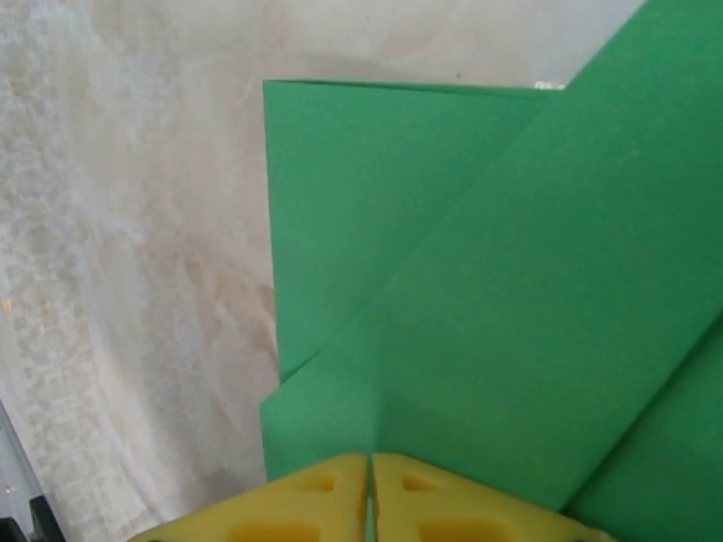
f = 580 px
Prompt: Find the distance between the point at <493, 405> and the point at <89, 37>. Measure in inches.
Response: Around 6.3 in

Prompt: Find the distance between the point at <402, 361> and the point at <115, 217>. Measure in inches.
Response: Around 5.1 in

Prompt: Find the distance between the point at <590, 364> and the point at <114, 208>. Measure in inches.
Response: Around 6.3 in

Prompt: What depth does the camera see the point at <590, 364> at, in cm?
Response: Around 6.3 cm

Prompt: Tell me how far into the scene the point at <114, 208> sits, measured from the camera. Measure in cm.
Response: Around 18.1 cm

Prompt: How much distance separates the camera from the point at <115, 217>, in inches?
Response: Around 7.2 in

